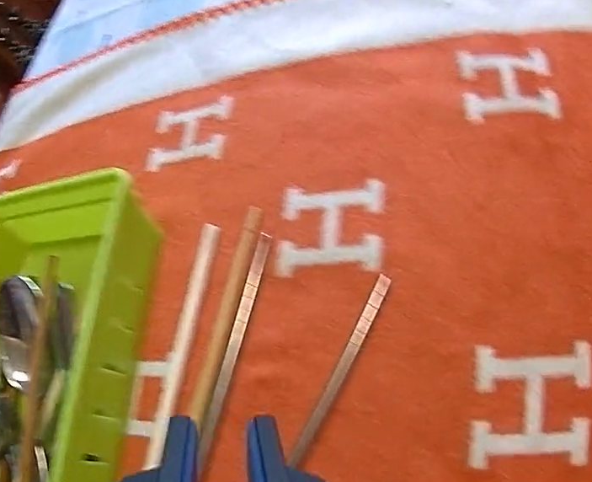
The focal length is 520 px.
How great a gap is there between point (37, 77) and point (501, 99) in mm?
357

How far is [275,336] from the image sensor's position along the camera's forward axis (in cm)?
21.3

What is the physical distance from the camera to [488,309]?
0.620ft

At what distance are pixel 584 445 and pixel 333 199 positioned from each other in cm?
14.8

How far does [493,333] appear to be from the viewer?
0.185m

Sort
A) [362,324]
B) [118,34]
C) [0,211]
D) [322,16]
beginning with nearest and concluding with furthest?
[362,324]
[0,211]
[322,16]
[118,34]

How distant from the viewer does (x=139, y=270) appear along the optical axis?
23.3 centimetres

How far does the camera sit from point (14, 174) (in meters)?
0.334

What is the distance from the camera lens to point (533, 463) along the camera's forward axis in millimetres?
158

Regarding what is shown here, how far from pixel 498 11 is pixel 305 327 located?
202 millimetres

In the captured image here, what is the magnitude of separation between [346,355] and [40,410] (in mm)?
147

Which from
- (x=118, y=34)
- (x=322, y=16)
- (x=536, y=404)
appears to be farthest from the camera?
(x=118, y=34)

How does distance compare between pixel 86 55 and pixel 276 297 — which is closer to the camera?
pixel 276 297

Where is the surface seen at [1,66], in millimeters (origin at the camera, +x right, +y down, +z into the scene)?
(-326, -210, 496)

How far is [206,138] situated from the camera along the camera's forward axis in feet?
0.912

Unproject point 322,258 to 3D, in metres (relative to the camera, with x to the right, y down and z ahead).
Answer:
(0.011, 0.007, 0.222)

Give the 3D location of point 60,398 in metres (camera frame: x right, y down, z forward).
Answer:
(-0.113, 0.075, 0.222)

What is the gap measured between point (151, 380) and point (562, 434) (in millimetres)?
177

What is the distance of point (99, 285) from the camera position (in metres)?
0.199

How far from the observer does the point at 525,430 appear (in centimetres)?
16.4

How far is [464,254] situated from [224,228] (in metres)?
0.113

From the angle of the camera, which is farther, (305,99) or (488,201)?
(305,99)

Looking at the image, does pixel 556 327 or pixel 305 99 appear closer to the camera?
pixel 556 327
